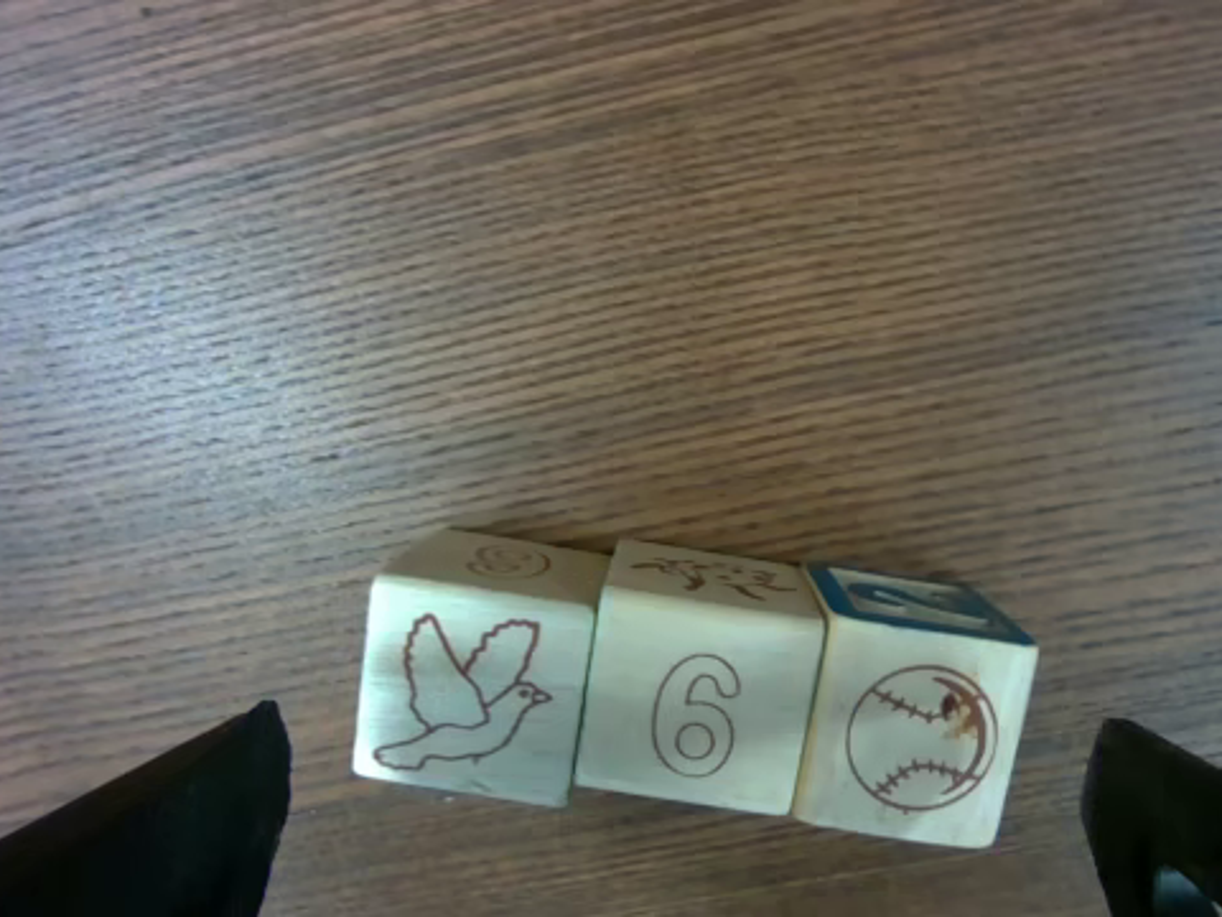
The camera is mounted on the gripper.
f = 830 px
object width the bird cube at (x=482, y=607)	3.0 cm.
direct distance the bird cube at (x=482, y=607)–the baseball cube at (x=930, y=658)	6.0 cm.
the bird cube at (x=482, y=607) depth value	11.1 cm.
